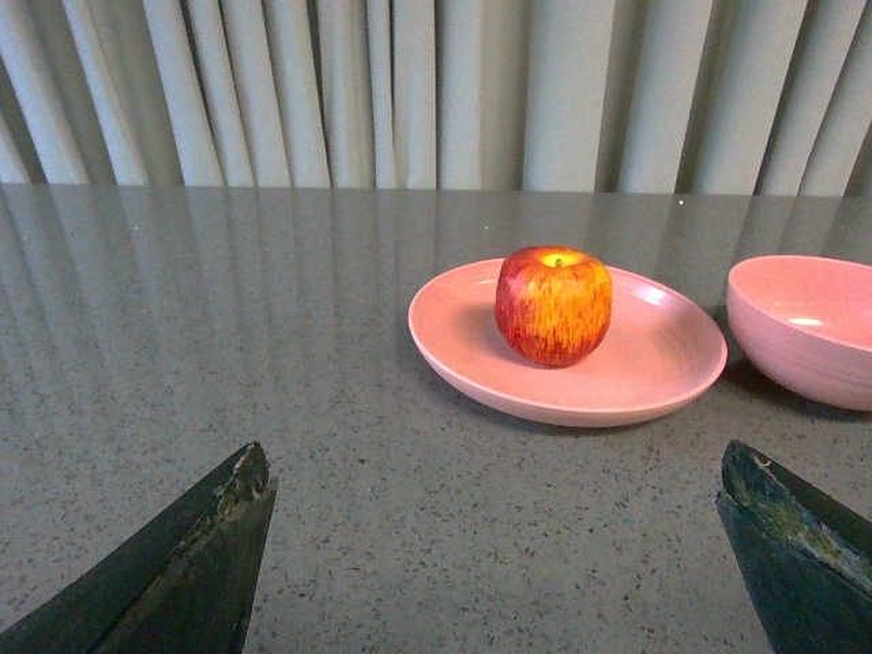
Prompt: Looking at this photo's reflection in a mirror, which side of the picture is the bowl near (797, 309) on, right or left?
[A] right [B] left
Response: [B]

Prompt: In normalised coordinates running from -1 at the right edge to +1 at the left edge, is the plate near (661, 353)'s horizontal coordinate positive or negative?
[A] negative [B] positive
Response: [A]

Prompt: If the bowl near (797, 309) were shoved to the right across the picture, would it head toward the edge or the middle?
[A] the edge [B] the middle
Response: [A]

